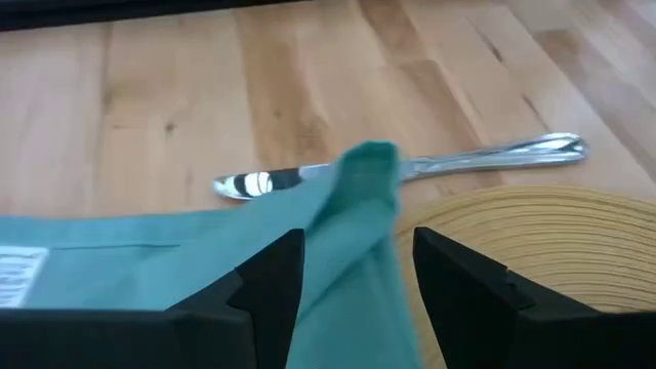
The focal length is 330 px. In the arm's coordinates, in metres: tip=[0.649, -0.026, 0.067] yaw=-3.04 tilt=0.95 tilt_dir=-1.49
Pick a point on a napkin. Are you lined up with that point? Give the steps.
Napkin: pixel (155, 257)
Where the gripper would land, going straight down: (352, 287)
Offset right in the image ≈ -0.090 m
Offset up in the image ≈ 0.013 m
Image right, in the arm's axes = (cos(yaw), sin(yaw)) = (cos(-3.04), sin(-3.04)) = (-0.995, -0.101)
Image up, in the arm's axes = (-sin(yaw), cos(yaw)) = (0.101, -0.995)
Move = offset right × image right + offset up × image up = -0.090 × (-0.995, -0.101) + 0.013 × (0.101, -0.995) = (0.091, -0.004) m
New position = tip + move = (0.649, -0.026) + (0.091, -0.004) = (0.740, -0.030) m
Distance to move = √(0.091² + (-0.004)²) = 0.091 m
Lined up (within 0.02 m)? 0.091 ≥ 0.02, so no
